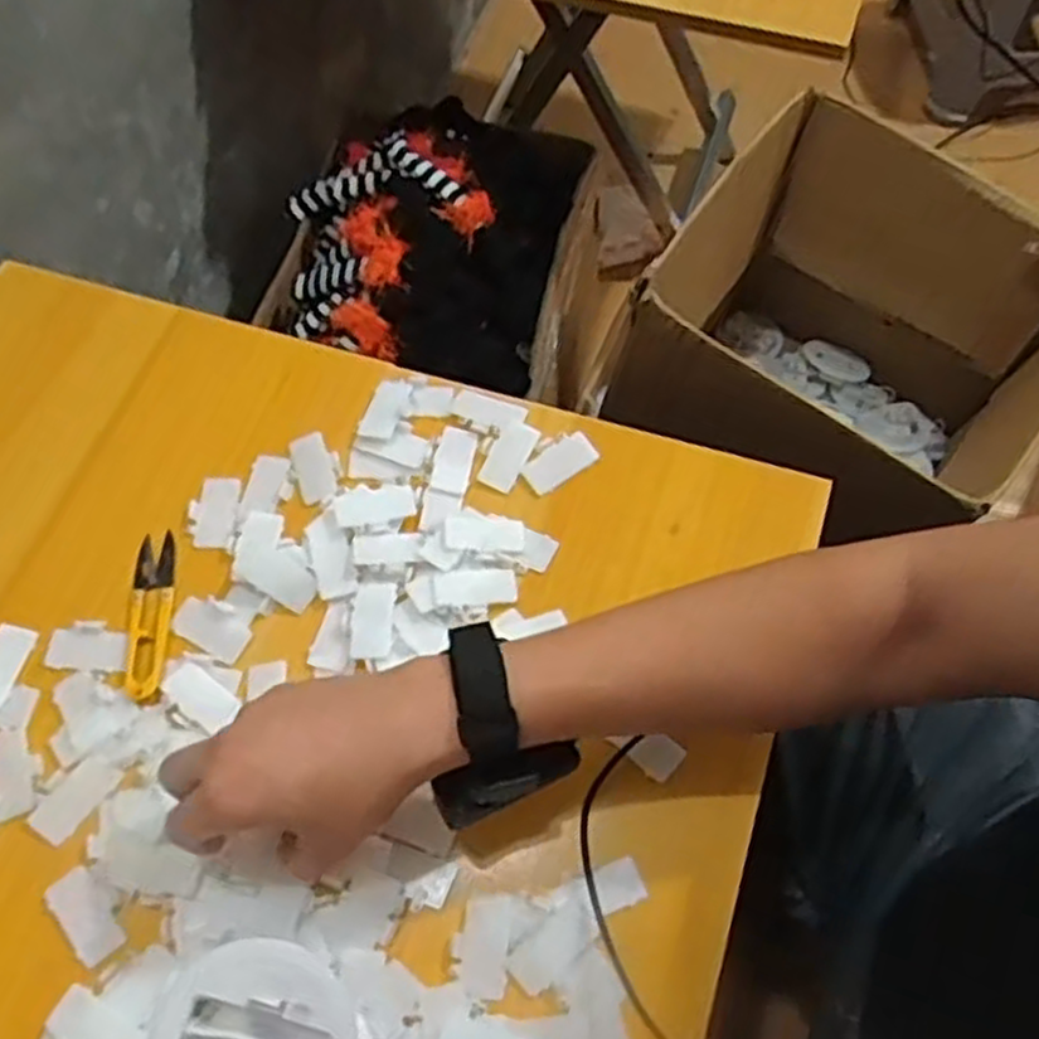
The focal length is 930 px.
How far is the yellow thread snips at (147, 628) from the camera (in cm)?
54.2
